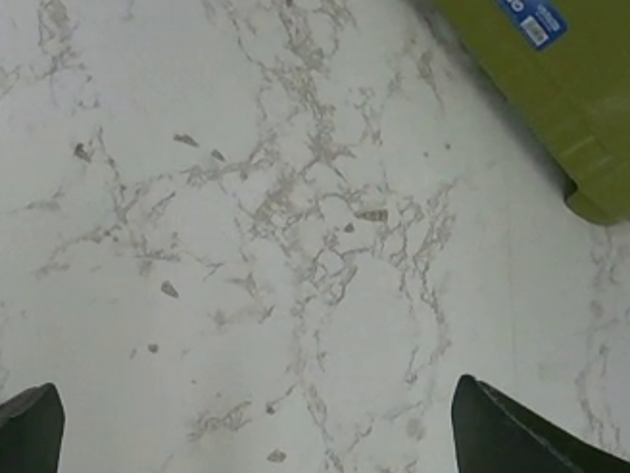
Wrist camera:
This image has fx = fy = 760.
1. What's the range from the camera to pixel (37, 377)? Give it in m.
Maybe 0.342 m.
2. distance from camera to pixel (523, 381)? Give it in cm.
Roughly 49.4 cm from the viewpoint.
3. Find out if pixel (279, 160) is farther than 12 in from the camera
yes
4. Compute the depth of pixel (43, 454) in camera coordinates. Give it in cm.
That's 13.1 cm.
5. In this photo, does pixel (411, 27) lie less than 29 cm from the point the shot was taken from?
no
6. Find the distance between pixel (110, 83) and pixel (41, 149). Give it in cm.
Close to 6.0 cm.
